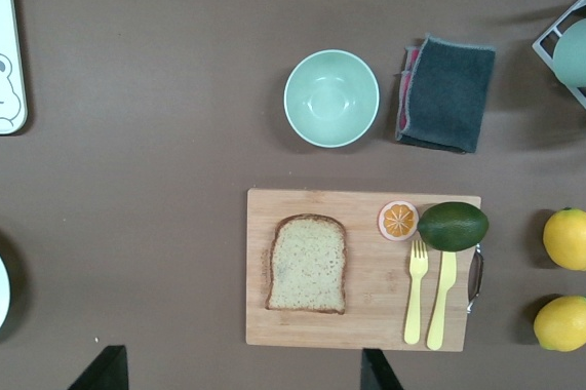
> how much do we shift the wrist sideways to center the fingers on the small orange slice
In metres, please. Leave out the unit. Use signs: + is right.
+0.190
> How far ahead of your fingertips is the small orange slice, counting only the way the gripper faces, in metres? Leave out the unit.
0.400
